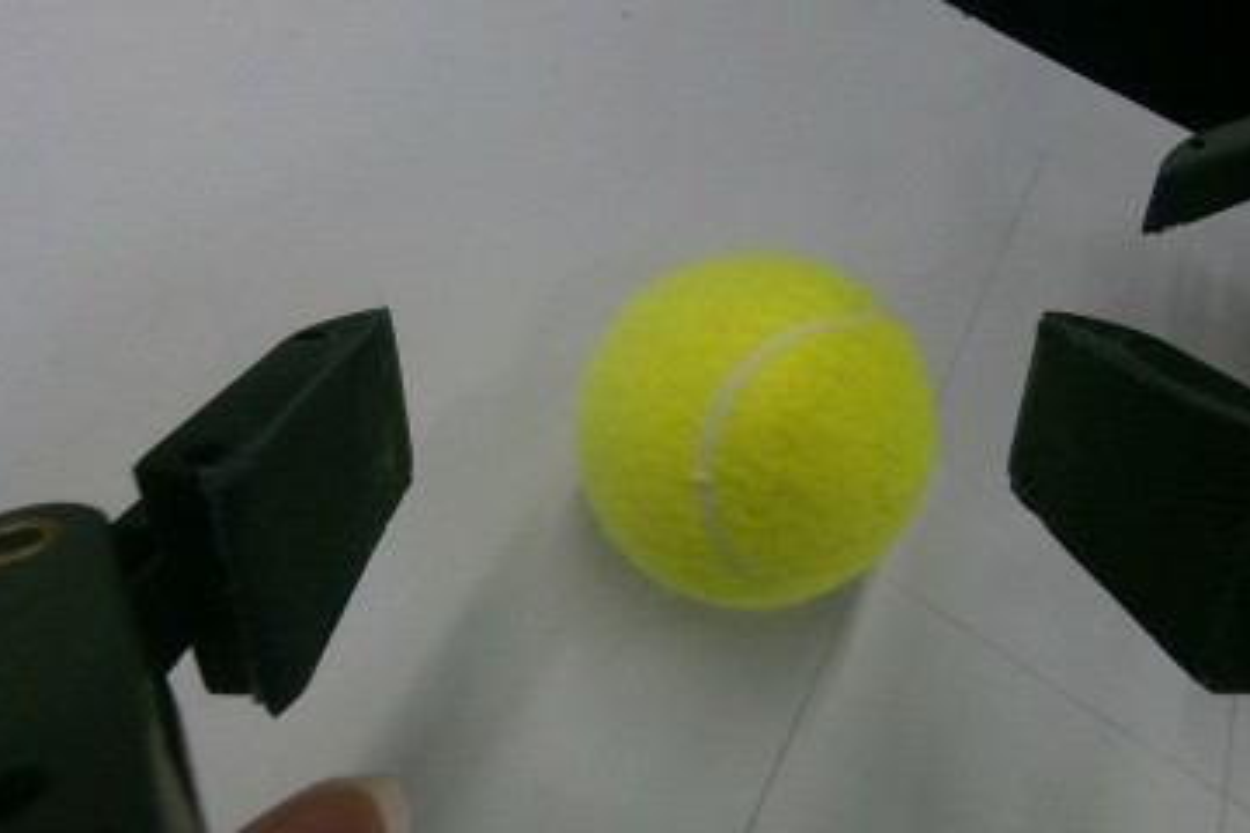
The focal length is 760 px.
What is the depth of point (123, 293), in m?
0.167
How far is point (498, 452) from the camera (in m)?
0.168
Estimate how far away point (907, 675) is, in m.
0.164
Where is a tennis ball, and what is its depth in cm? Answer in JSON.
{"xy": [758, 407], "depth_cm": 11.5}
